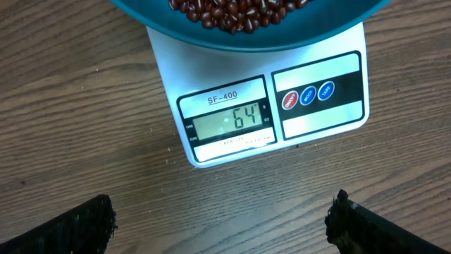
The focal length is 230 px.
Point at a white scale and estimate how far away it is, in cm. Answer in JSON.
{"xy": [257, 102], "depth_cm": 17.6}
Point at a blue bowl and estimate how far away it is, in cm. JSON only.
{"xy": [326, 13], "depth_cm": 11.6}
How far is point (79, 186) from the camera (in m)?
0.20
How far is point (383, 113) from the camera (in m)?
0.20
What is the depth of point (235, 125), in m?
0.18
